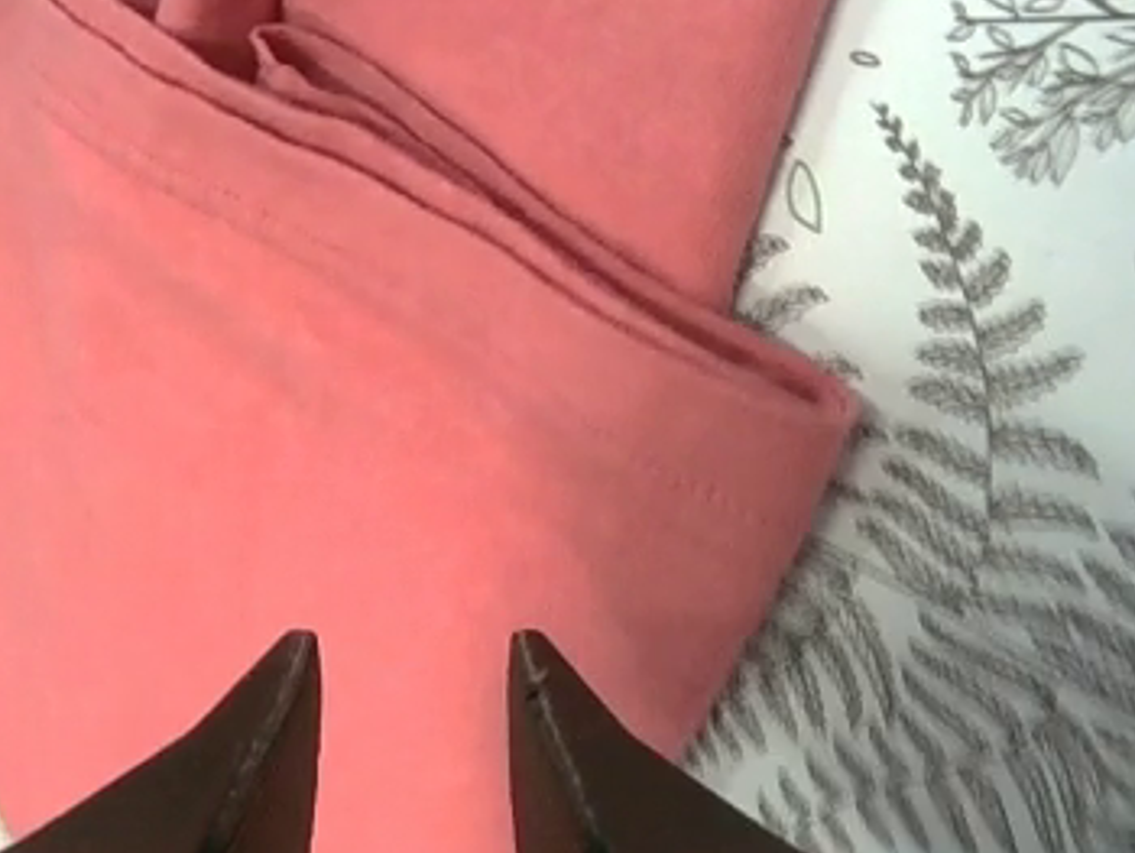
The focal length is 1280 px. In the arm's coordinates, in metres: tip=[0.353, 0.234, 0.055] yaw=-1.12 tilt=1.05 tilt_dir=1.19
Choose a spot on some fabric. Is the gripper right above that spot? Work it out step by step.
Fabric: at (186, 429)
Going straight down, the gripper lands at: (606, 609)
Offset right in the image ≈ -0.095 m
Offset up in the image ≈ 0.016 m
Image right, in the arm's axes = (cos(yaw), sin(yaw)) = (cos(-1.12), sin(-1.12)) = (0.436, -0.900)
Image up, in the arm's axes = (-sin(yaw), cos(yaw)) = (0.900, 0.436)
Move = offset right × image right + offset up × image up = -0.095 × (0.436, -0.900) + 0.016 × (0.900, 0.436) = (-0.027, 0.092) m
Target = tip + move = (0.353, 0.234) + (-0.027, 0.092) = (0.326, 0.326) m
Length of the move = √((-0.027)² + 0.092²) = 0.096 m
Lined up (within 0.02 m)? 0.096 ≥ 0.02, so no
